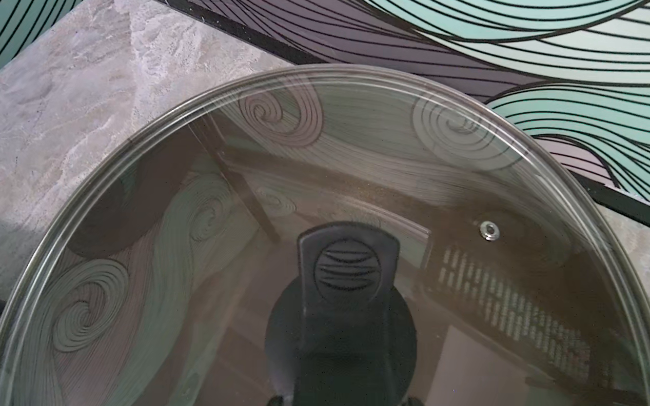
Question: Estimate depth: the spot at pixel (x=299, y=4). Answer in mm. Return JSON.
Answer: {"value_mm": 354}

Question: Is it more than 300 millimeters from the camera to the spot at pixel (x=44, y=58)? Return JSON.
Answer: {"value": true}

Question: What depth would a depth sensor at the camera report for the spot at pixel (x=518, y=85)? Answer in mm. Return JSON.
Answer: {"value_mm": 306}

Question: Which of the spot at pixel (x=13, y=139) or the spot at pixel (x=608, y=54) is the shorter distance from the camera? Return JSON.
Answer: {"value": "spot at pixel (x=608, y=54)"}

